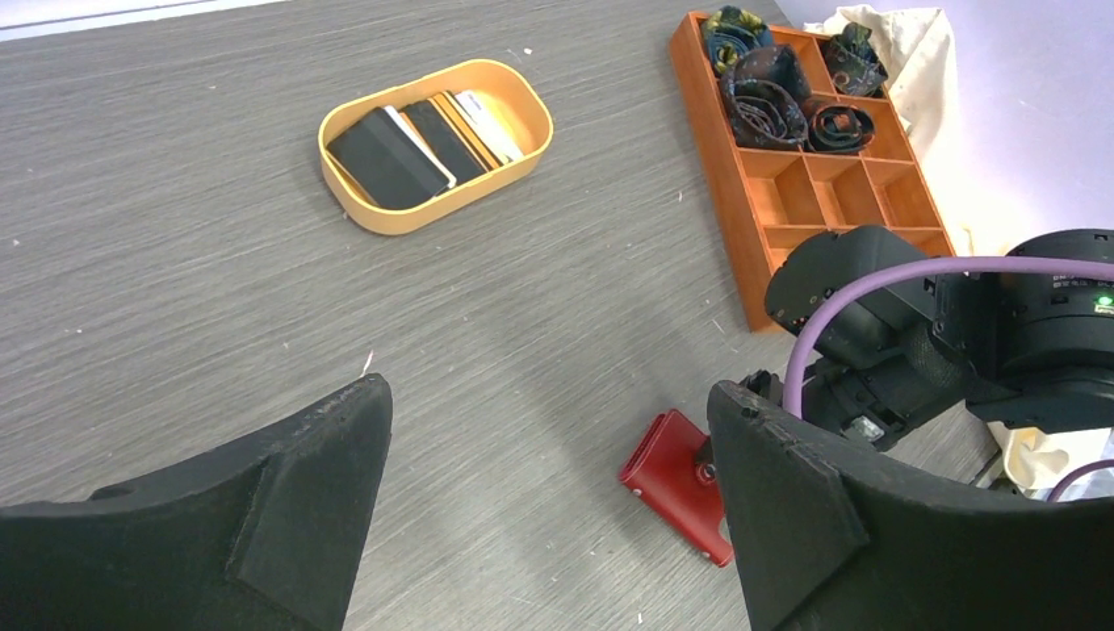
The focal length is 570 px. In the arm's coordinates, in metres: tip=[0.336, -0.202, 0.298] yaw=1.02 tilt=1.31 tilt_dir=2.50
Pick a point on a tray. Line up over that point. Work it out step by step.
Tray: at (489, 78)
Spot straight below the gripper: (421, 503)
Gap right in the image ≈ 0.018 m
Gap up in the image ≈ 0.355 m
Image right, in the arm's axes = (cos(yaw), sin(yaw)) = (cos(1.02), sin(1.02)) = (0.523, 0.852)
Image up, in the arm's axes = (-sin(yaw), cos(yaw)) = (-0.852, 0.523)
Move = gap right × image right + gap up × image up = 0.018 × (0.523, 0.852) + 0.355 × (-0.852, 0.523) = (-0.293, 0.201) m
Goal = tip + move = (0.336, -0.202) + (-0.293, 0.201) = (0.043, -0.001) m
Length of the move = √((-0.293)² + 0.201²) = 0.355 m
Lined up already (within 0.02 m)? 0.355 ≥ 0.02, so no
